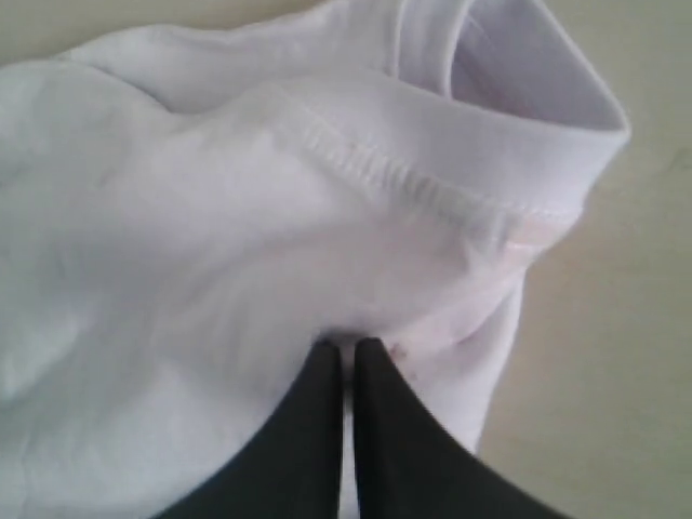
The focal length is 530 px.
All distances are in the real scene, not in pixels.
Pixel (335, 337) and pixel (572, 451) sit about 70 mm from each other.
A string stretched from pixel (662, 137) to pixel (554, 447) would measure 84 mm.
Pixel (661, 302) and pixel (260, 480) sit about 110 mm from each other.
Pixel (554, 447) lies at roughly 145 mm from the camera.
